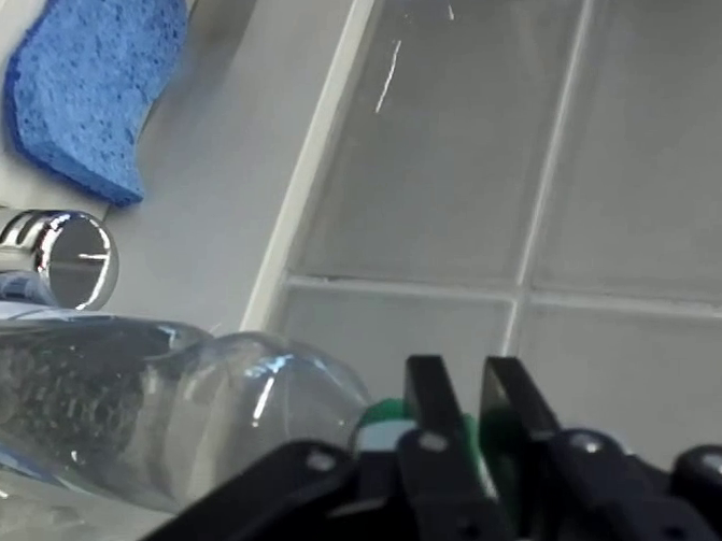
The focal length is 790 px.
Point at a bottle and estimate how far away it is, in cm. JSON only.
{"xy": [127, 407], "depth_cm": 20.1}
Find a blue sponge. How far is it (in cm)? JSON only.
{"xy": [94, 60], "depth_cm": 34.1}
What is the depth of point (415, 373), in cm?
16.0
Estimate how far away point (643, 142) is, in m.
0.278
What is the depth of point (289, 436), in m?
0.197
